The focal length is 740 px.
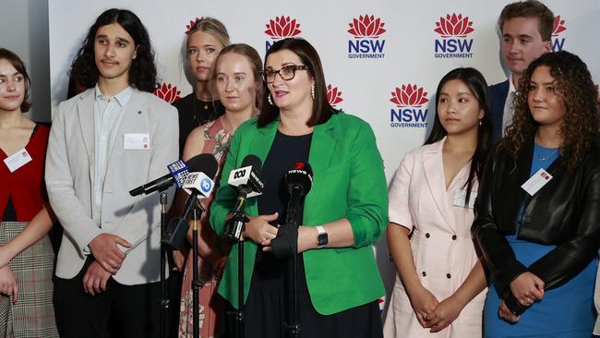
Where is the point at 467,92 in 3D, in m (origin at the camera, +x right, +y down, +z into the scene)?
(0.82, -0.37, 3.64)

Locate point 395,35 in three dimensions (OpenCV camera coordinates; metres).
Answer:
(0.55, -0.77, 4.27)

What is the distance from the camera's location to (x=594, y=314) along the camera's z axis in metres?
3.08

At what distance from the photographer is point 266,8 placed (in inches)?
174

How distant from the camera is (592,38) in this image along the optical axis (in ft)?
13.4

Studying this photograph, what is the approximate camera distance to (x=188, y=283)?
350 centimetres

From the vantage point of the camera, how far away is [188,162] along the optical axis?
2.57 metres

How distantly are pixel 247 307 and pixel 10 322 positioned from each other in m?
1.47

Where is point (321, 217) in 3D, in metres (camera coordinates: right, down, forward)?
(0.08, 0.18, 2.79)

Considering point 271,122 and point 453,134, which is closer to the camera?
point 271,122

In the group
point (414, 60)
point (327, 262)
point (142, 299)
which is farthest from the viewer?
point (414, 60)

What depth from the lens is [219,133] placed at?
3.63 metres

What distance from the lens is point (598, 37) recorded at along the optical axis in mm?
4078

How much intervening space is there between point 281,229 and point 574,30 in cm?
259

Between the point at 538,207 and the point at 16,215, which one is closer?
the point at 538,207

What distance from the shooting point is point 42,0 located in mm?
5418

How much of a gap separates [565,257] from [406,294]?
0.83 metres

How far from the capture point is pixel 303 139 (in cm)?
292

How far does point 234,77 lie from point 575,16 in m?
1.95

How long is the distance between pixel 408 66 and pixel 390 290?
1301 millimetres

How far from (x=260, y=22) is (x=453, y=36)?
113 centimetres

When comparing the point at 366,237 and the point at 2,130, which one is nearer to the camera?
the point at 366,237

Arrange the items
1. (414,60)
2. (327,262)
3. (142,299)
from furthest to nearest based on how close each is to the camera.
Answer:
(414,60) > (142,299) > (327,262)
